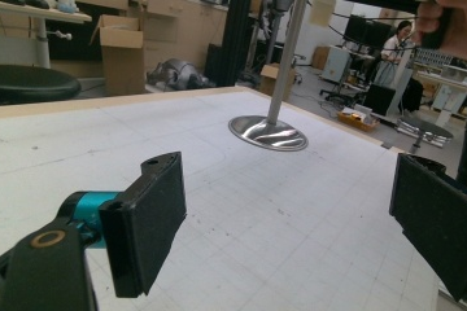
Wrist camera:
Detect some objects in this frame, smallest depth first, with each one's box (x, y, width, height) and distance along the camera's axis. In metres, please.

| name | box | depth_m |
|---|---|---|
| silver metal stand | [228, 0, 79, 152] | 0.483 |
| cardboard box | [91, 16, 54, 80] | 1.815 |
| cardboard box | [259, 63, 37, 38] | 2.776 |
| white desk | [320, 45, 55, 38] | 3.643 |
| cardboard box | [311, 47, 18, 23] | 4.186 |

